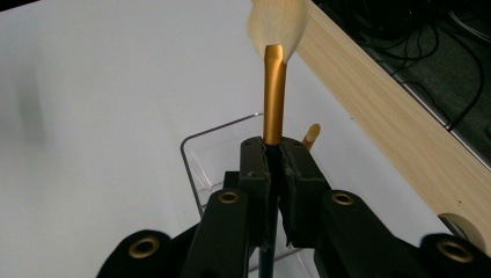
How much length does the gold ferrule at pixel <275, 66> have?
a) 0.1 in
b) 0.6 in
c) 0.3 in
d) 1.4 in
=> d
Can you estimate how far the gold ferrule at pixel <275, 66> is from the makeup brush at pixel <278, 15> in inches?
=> 0.7 in
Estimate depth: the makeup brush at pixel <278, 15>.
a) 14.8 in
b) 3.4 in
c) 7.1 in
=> b
